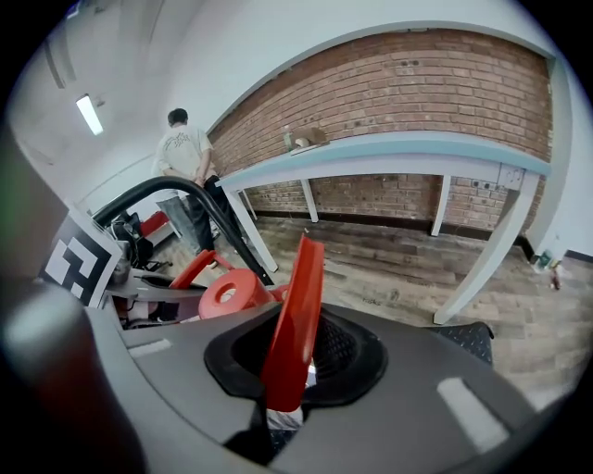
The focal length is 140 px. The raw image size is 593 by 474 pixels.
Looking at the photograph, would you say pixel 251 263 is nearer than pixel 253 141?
Yes

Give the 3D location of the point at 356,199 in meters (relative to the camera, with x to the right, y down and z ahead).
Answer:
(0.482, -0.295, 1.123)

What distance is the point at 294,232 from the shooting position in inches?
56.46

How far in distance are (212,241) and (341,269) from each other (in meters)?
1.251

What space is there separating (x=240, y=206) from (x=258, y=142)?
980 millimetres

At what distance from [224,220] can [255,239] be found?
63.2 cm

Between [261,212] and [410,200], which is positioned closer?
[410,200]

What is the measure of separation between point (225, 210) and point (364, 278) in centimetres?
126.5

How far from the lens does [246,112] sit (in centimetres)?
111.1

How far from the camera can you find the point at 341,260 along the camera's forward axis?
96.6 centimetres

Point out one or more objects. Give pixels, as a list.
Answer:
- long white ceiling strip lamp [89,113]

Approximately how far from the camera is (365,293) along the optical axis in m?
0.718

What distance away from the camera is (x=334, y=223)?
4.447 ft

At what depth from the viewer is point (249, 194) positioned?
192.1 centimetres

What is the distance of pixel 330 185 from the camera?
1.178 meters

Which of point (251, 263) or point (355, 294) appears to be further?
point (355, 294)

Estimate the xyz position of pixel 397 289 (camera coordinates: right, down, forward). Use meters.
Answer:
(0.551, 0.313, 0.667)

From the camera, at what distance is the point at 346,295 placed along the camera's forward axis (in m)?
0.745
